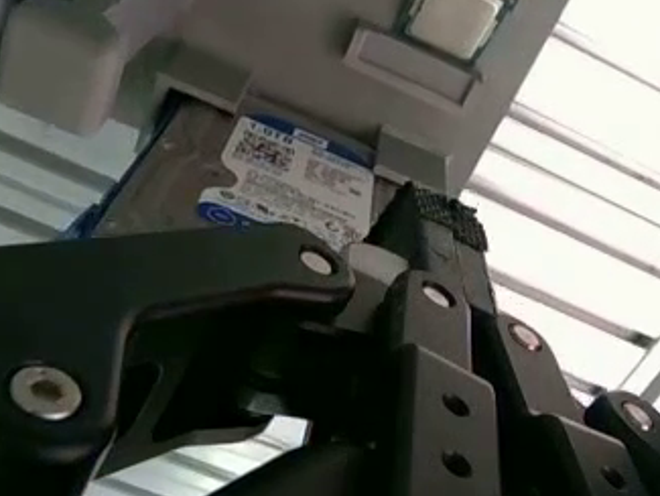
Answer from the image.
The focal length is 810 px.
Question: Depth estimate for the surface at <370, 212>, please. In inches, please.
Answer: 12 in

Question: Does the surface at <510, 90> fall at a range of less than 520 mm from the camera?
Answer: yep

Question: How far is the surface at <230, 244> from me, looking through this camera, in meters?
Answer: 0.11 m

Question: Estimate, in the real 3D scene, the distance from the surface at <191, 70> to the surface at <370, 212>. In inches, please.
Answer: 4 in

